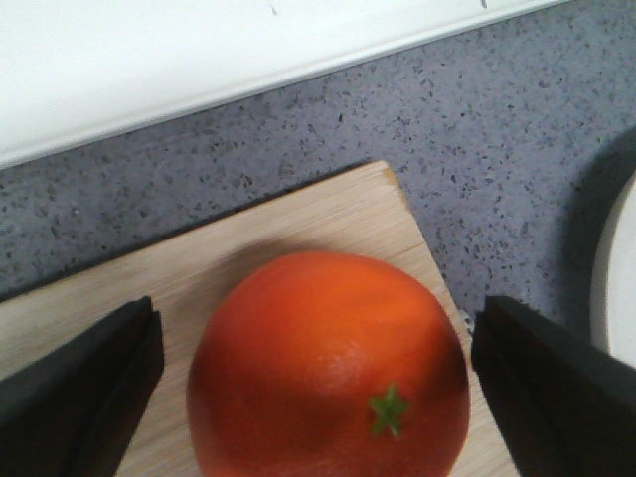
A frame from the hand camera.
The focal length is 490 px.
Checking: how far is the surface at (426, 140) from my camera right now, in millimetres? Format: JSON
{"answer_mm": 206}

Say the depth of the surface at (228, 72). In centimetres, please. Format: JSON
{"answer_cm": 18.2}

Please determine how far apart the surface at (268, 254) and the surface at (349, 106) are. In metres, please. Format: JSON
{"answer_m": 0.074}

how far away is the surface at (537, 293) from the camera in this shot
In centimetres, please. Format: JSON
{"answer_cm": 20.5}

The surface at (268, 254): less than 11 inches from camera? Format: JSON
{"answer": true}

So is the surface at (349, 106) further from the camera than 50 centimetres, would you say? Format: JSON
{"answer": false}

